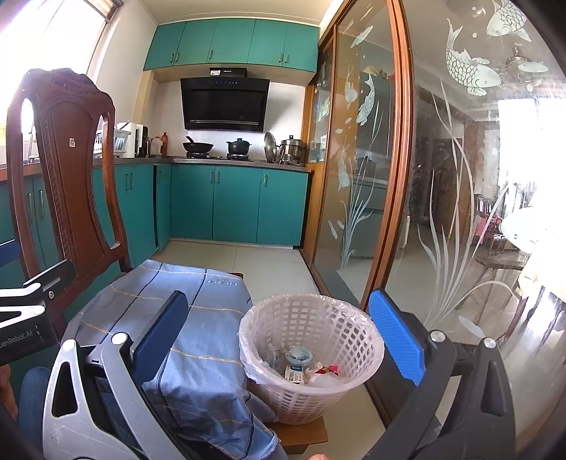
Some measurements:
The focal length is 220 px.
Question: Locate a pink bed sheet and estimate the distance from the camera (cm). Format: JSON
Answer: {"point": null, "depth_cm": null}

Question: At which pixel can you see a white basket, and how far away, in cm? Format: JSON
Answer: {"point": [311, 357], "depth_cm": 47.2}

